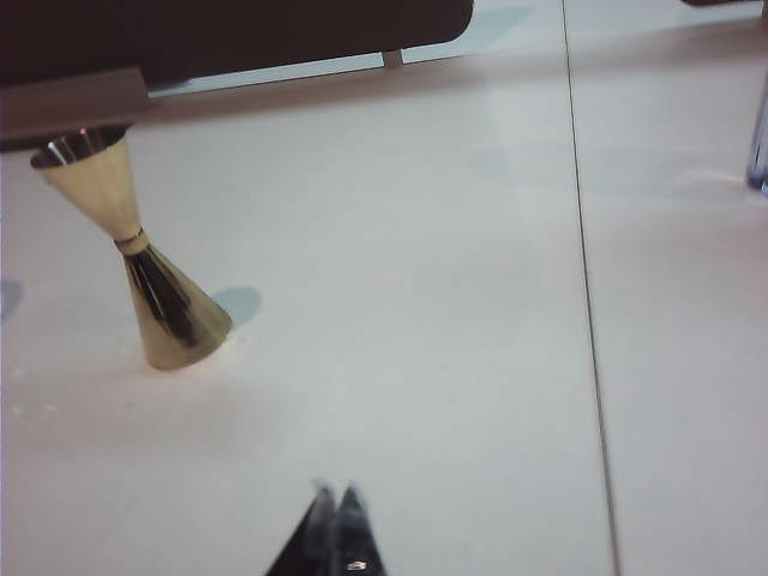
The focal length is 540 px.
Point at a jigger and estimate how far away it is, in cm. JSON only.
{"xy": [183, 324], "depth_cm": 30.6}
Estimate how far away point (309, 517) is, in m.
0.224
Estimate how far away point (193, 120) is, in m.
0.665
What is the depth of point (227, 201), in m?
0.473
